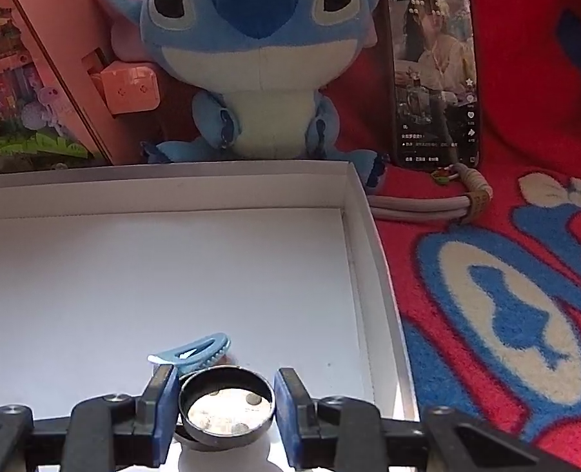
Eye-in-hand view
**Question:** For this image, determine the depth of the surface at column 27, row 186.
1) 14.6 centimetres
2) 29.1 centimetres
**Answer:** 2

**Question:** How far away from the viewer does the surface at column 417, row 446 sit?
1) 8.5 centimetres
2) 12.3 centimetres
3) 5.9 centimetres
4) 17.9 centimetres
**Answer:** 1

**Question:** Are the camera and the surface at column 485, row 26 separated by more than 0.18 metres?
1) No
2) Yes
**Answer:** 2

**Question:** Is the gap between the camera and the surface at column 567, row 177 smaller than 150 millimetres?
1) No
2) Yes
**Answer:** 1

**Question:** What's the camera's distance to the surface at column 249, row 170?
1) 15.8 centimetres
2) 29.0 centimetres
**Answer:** 2

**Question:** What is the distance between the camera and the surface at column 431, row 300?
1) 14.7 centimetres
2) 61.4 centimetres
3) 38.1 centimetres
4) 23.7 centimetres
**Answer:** 4

